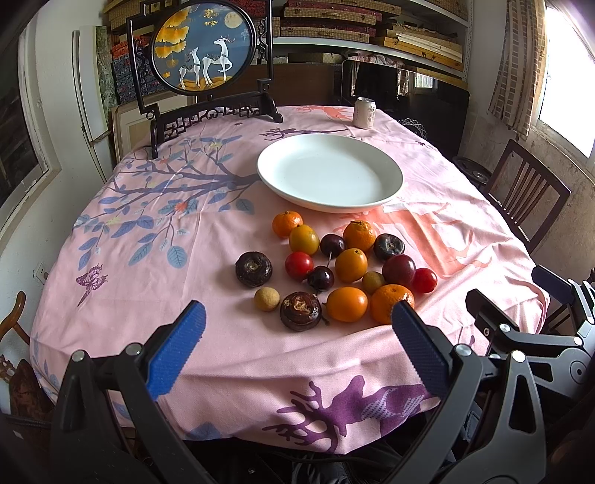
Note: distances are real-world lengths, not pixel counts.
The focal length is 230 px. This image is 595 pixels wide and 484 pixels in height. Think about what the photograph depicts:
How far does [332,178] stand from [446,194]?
232 millimetres

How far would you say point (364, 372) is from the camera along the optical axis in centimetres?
17.1

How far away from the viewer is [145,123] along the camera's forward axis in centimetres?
107.0

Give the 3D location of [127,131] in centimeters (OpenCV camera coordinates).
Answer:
(-110.0, -67.6, 106.2)

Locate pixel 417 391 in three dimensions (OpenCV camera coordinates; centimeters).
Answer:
(11.1, 14.4, 15.4)

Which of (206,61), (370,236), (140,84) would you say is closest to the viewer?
(370,236)

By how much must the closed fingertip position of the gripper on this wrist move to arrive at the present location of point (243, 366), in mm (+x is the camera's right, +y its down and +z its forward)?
(-42, 67, 24)

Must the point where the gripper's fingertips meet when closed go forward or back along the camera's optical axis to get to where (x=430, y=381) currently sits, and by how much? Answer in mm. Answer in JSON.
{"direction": "back", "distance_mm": 68}

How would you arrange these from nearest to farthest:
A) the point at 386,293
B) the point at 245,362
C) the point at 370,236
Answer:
the point at 245,362 → the point at 386,293 → the point at 370,236

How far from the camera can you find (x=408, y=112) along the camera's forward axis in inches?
46.43

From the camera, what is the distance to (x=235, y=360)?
18.1cm

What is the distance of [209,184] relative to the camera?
14.99 inches

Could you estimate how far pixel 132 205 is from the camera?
349mm

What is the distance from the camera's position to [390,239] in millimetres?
271

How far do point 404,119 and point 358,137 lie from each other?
0.965m

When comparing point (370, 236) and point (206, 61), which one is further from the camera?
point (206, 61)

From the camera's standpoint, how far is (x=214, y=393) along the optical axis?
5.80 inches

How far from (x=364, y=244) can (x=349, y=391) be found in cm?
16.6

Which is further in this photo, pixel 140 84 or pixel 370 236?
pixel 140 84

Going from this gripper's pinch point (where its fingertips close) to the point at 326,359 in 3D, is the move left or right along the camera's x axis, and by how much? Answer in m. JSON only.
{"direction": "right", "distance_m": 0.023}

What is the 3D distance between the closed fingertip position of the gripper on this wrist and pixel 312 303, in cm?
8.9

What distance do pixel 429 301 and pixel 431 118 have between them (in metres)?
1.486

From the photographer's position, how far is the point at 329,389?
6.11 inches

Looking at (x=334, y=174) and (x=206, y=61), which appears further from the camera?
(x=206, y=61)

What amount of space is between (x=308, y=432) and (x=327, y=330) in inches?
4.04

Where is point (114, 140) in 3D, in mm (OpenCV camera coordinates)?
(-1216, -636, 1052)

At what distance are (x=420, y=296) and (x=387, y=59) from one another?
5.197ft
